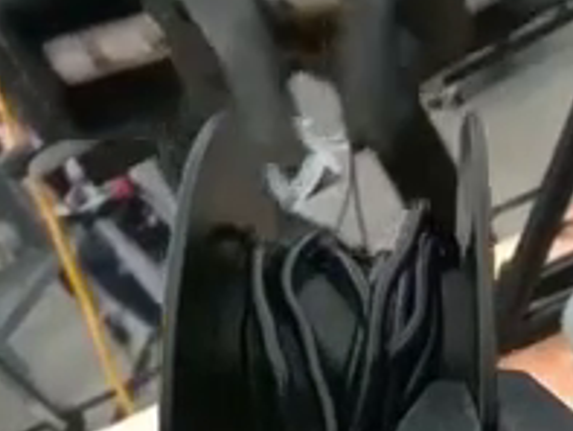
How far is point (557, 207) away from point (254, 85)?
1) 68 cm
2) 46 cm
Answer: 2
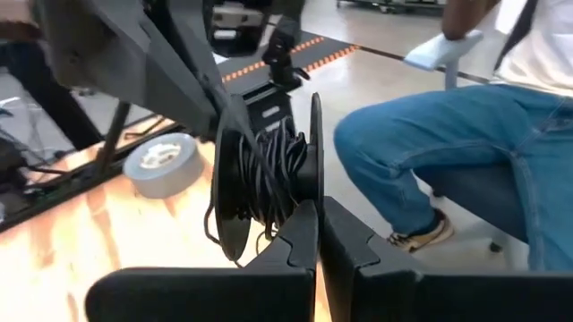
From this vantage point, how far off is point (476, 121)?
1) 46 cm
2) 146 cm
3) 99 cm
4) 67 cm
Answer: 4
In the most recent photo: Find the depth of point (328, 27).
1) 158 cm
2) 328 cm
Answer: 2
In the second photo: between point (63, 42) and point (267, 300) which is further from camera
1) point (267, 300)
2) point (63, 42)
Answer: 2
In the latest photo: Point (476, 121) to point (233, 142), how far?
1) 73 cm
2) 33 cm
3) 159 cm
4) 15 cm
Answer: 1
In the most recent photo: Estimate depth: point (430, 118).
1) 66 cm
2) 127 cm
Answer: 1
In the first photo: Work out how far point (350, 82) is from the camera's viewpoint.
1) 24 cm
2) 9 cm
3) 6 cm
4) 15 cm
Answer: 1
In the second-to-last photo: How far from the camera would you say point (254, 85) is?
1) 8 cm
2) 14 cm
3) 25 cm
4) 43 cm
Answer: 3
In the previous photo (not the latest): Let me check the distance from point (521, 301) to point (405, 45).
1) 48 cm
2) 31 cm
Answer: 1
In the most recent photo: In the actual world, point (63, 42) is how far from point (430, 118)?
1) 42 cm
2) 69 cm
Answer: 2
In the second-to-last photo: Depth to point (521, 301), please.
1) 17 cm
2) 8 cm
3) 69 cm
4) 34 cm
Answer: 3
